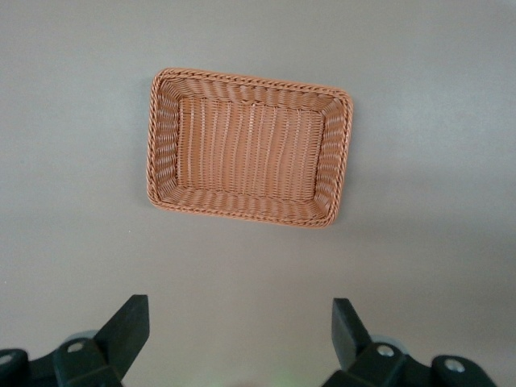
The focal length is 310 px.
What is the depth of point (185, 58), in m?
0.574
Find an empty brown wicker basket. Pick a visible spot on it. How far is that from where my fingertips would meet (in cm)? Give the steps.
Where the fingertips would meet: pixel (240, 315), depth ≈ 16.4 cm
Empty brown wicker basket: pixel (243, 211), depth ≈ 56.9 cm
Forward = object depth - fingertip depth = 56.9 - 16.4 = 40.5 cm
Right of the fingertips ≈ -2.1 cm
Down from the fingertips ≈ -3.6 cm
Straight-line distance = √(forward² + right² + down²) = √(40.5² + (-2.1)² + (-3.6)²) = 40.7 cm
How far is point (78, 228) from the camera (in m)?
0.633
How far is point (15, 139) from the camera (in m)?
0.603
